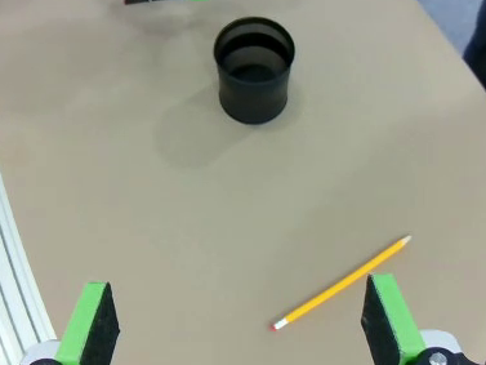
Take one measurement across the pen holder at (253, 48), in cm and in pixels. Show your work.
Real size ~ 12.1 cm
Edges: (254, 17), (254, 124)
Apparent size = 124 - 17 = 107 px
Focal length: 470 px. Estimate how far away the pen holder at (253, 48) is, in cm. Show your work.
Depth = focal length * real size / apparent size = 470 * 12.1 / 107 = 53.1 cm
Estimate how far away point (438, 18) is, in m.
1.702
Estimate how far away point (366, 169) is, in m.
0.521
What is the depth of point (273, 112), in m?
0.532
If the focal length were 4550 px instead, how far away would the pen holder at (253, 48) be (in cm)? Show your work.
Depth = focal length * real size / apparent size = 4550 * 12.1 / 107 = 514.5 cm
